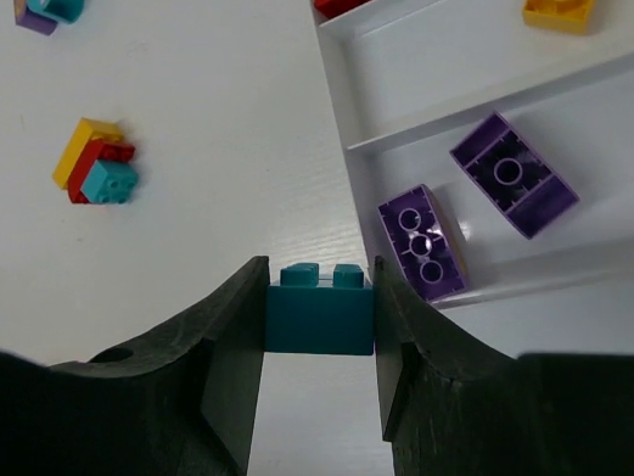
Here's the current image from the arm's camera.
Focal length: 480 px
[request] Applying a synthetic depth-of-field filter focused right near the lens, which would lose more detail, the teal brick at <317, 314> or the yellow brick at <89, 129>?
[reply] the yellow brick
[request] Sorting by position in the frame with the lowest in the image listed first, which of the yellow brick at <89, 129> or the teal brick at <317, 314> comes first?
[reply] the teal brick
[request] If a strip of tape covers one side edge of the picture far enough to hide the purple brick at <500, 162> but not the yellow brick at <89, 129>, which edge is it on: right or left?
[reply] right
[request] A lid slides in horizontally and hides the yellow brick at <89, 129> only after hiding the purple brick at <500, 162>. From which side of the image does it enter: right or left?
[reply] right
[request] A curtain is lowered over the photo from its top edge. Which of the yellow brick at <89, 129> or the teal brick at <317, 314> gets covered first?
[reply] the yellow brick
